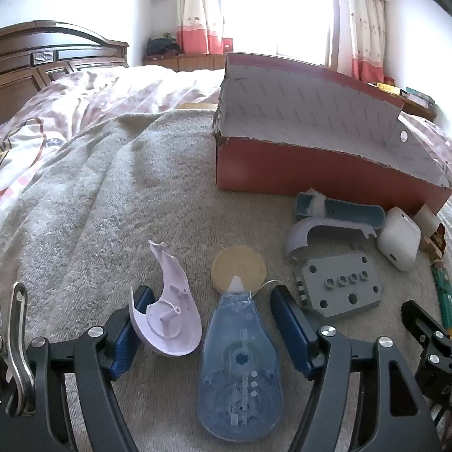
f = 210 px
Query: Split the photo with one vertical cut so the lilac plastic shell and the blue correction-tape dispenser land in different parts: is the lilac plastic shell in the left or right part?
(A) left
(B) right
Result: (A)
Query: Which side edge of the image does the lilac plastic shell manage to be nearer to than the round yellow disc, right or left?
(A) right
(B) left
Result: (B)
